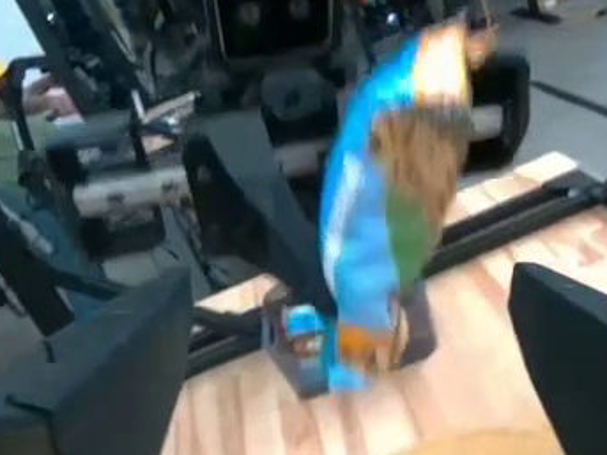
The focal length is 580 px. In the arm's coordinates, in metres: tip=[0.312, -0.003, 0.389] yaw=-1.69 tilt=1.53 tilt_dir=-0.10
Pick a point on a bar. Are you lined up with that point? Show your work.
Bar: at (388, 218)
Spot straight below the gripper: below the image
Error right in the image ≈ 0.008 m
Error up in the image ≈ 0.028 m
Image right, in the arm's axes = (cos(yaw), sin(yaw)) = (cos(-1.69), sin(-1.69)) = (-0.119, -0.993)
Image up, in the arm's axes = (-sin(yaw), cos(yaw)) = (0.993, -0.119)
Move = error right × image right + error up × image up = 0.008 × (-0.119, -0.993) + 0.028 × (0.993, -0.119) = (0.027, -0.011) m
Target = tip + move = (0.312, -0.003) + (0.027, -0.011) = (0.339, -0.014) m
Length of the move = √(0.027² + (-0.011)²) = 0.029 m
Lined up (within 0.02 m)? 0.029 ≥ 0.02, so no
